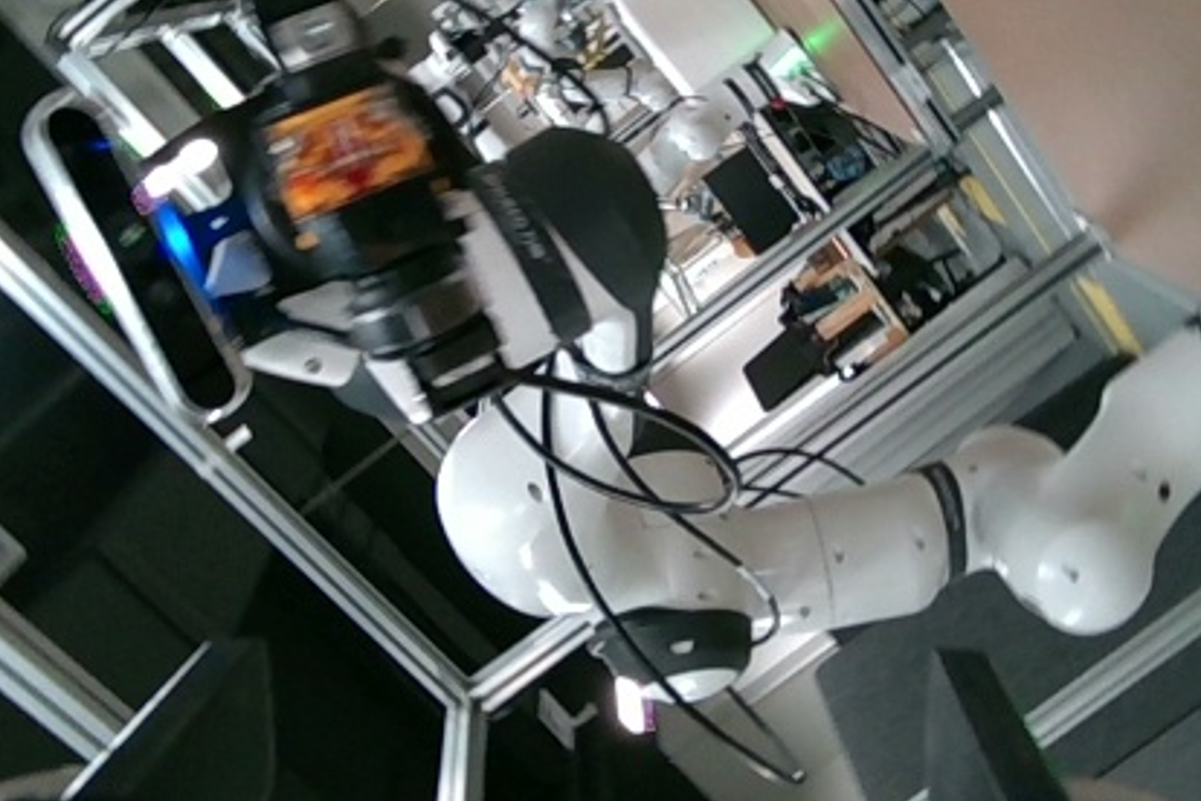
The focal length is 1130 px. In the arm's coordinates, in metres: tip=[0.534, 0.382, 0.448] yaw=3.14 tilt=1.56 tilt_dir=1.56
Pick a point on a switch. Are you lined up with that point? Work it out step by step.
Switch: pixel (352, 155)
Spot straight below the gripper: right of the image
Offset right in the image ≈ -0.117 m
Offset up in the image ≈ -0.210 m
Image right, in the arm's axes = (cos(yaw), sin(yaw)) = (cos(3.14), sin(3.14)) = (-1.000, 0.002)
Image up, in the arm's axes = (-sin(yaw), cos(yaw)) = (-0.002, -1.000)
Move = offset right × image right + offset up × image up = -0.117 × (-1.000, 0.002) + (-0.210) × (-0.002, -1.000) = (0.117, 0.210) m
New position = tip + move = (0.534, 0.382) + (0.117, 0.210) = (0.651, 0.592) m
Length of the move = √(0.117² + 0.210²) = 0.240 m
Lined up (within 0.02 m)? 0.240 ≥ 0.02, so no
